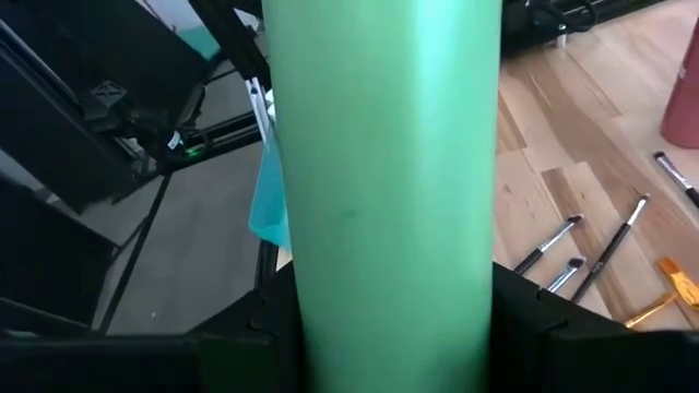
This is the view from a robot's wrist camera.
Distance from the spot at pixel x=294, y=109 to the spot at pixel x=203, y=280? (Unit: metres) 1.8 m
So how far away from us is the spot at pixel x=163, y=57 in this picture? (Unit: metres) 2.7 m
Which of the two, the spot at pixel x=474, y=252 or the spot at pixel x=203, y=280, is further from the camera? The spot at pixel x=203, y=280
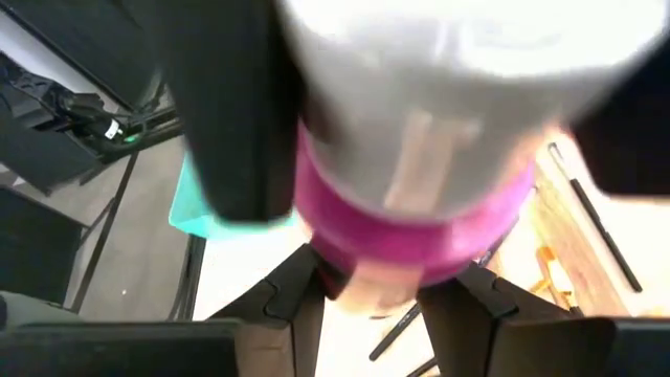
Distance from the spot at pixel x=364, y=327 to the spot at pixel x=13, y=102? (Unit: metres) 0.6 m
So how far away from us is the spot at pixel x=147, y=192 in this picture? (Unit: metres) 2.0 m
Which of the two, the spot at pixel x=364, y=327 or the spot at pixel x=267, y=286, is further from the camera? The spot at pixel x=364, y=327
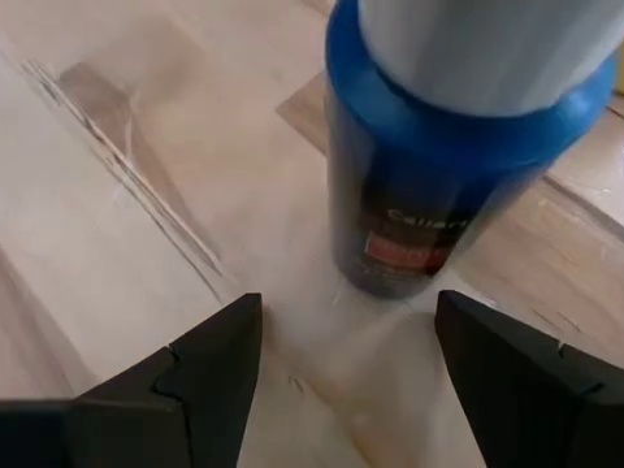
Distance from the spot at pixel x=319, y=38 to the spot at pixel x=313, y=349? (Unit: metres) 0.1 m
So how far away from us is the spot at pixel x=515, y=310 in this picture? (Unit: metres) 0.1 m
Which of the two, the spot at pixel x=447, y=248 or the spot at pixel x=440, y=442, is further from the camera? The spot at pixel x=440, y=442
